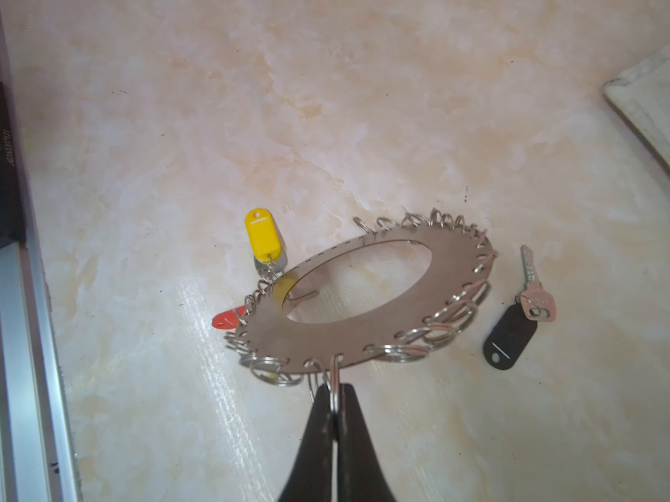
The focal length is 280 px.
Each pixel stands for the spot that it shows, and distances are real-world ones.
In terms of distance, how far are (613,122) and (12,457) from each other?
0.540m

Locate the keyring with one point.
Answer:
[320, 343]

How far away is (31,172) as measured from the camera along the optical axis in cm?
27.2

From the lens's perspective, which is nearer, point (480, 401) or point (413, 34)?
point (480, 401)

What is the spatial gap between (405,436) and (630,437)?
0.143m

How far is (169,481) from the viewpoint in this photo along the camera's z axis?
19.7cm

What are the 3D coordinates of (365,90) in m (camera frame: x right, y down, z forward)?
(0.030, -0.148, 0.271)

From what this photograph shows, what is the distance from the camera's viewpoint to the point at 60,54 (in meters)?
0.312

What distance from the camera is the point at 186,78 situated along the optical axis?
11.43 inches

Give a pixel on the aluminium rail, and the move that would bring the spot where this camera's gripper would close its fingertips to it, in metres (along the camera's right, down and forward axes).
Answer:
[15,347], offset (-0.256, 0.026, 0.133)

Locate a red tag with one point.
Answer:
(228, 319)

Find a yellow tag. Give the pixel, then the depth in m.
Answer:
(262, 236), 0.213 m

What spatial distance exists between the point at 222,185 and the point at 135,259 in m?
0.094

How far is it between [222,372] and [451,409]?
0.165 meters

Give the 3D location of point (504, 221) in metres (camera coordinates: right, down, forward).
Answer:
(0.138, -0.023, 0.228)

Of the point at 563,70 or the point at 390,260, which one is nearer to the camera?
the point at 390,260

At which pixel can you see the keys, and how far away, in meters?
(511, 335), 0.203 meters

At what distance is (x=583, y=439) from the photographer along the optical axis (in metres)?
0.187

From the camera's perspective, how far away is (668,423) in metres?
0.186

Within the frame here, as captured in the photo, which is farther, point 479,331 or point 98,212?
point 98,212

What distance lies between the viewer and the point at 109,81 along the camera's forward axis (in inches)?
11.66

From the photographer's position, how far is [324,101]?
0.888ft
